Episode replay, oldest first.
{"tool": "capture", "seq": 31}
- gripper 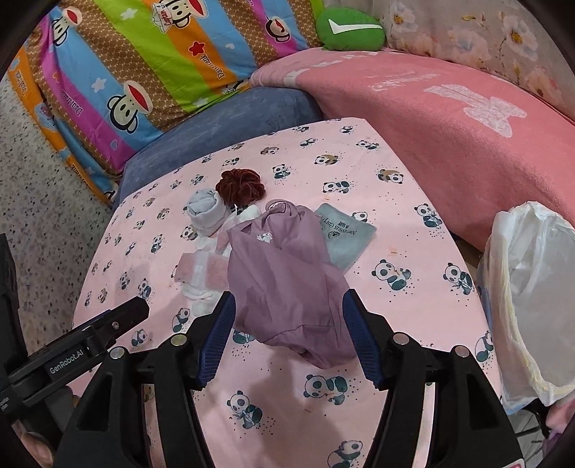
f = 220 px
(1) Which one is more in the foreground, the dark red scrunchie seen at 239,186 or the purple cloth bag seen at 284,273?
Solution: the purple cloth bag
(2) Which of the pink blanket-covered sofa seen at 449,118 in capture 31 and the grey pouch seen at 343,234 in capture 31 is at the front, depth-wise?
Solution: the grey pouch
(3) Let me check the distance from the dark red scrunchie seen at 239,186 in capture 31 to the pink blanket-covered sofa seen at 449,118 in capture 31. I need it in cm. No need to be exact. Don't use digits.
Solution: thirty-six centimetres
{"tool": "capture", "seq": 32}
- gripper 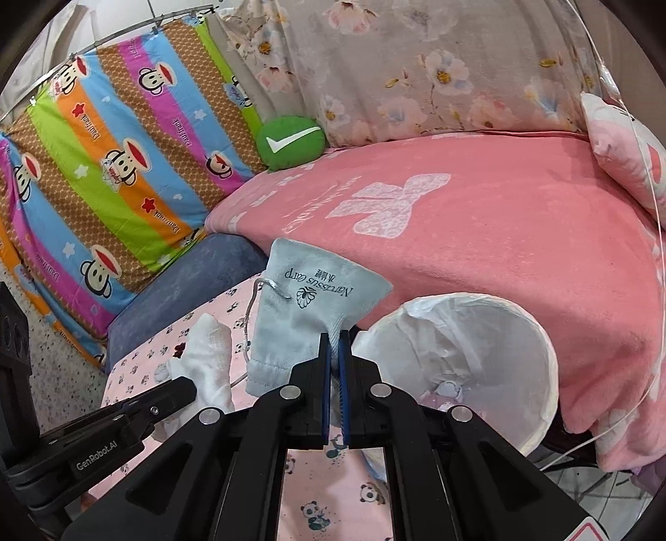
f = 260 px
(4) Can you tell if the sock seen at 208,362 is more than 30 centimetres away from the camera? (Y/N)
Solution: N
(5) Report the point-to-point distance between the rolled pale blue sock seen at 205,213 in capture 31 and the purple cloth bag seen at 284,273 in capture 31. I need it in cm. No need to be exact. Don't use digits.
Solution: fifteen centimetres
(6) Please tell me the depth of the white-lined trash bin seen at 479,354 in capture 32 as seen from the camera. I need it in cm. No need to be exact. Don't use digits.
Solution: thirty-four centimetres
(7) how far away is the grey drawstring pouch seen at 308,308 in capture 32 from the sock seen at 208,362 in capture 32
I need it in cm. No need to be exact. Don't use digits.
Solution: seven centimetres
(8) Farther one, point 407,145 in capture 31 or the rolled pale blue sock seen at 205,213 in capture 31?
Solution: point 407,145 in capture 31
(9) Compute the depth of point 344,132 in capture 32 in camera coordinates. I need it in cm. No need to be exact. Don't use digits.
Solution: one hundred five centimetres
